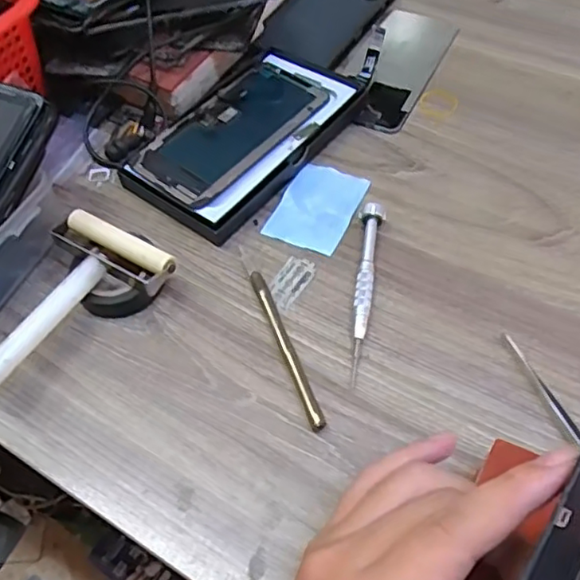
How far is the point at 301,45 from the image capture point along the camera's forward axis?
52.9 cm

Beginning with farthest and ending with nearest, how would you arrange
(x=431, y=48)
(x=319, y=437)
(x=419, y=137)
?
(x=431, y=48)
(x=419, y=137)
(x=319, y=437)

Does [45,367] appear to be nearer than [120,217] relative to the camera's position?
Yes

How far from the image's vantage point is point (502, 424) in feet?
1.120

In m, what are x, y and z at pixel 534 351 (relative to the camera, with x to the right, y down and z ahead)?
(0.144, 0.036, 0.364)

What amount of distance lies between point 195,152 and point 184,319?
13.4cm

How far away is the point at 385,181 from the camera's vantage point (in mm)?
447

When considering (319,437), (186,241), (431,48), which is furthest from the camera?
(431,48)

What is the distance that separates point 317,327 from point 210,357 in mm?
68

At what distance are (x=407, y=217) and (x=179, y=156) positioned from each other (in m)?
0.170

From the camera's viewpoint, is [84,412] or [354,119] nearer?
[84,412]

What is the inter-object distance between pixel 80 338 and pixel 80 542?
0.776 meters

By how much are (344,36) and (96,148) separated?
9.21 inches

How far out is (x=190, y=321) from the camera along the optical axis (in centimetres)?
39.1

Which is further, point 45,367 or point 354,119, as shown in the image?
point 354,119

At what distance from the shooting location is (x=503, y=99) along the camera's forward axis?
48.7 cm

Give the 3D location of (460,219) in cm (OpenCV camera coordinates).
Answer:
(11.6, -4.8, 42.3)

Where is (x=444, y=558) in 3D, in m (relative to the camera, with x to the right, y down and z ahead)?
(0.052, 0.091, 0.209)

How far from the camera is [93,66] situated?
481 mm

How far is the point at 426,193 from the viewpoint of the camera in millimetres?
439

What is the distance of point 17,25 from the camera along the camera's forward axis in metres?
0.446

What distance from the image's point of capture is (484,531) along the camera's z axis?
0.212m

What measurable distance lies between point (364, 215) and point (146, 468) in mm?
210
